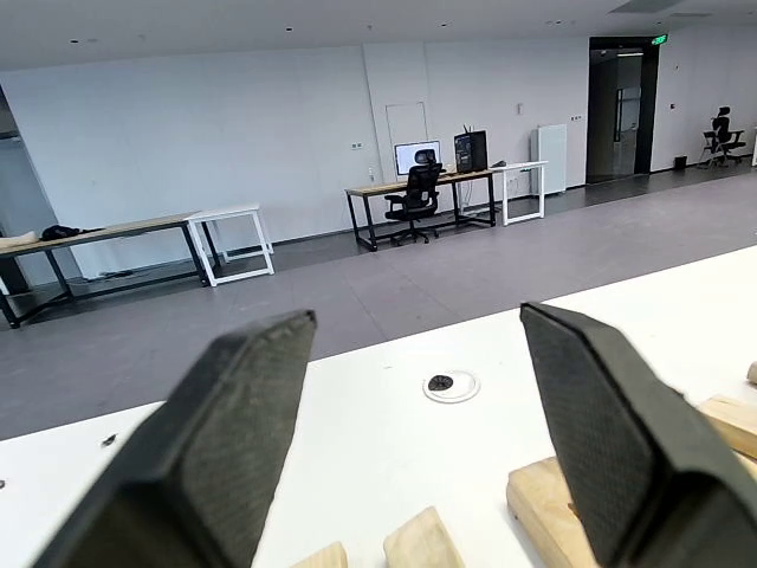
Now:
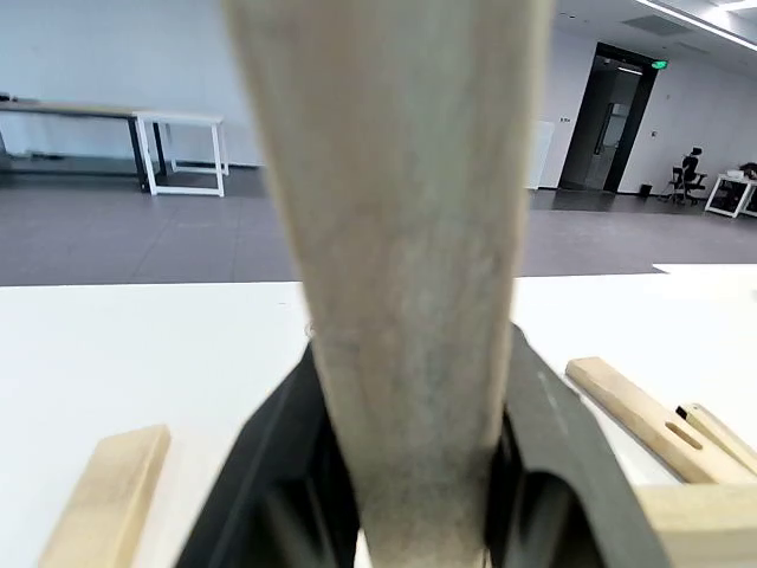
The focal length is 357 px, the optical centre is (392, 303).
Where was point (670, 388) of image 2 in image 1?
out of view
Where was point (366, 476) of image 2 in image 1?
out of view
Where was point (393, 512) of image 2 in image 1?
out of view
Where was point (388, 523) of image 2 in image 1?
out of view
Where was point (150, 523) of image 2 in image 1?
out of view
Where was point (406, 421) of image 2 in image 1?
out of view
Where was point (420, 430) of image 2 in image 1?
out of view
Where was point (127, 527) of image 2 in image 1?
out of view
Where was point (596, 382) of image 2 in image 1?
out of view
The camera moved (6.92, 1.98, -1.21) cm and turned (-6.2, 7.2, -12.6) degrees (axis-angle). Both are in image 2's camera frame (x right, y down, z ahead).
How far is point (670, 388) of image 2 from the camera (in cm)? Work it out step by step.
Same point in image 1: out of view, so can't triangulate
Depth ≈ 38.6 cm
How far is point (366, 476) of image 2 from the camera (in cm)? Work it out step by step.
Same point in image 1: out of view, so can't triangulate
Depth ≈ 5.9 cm
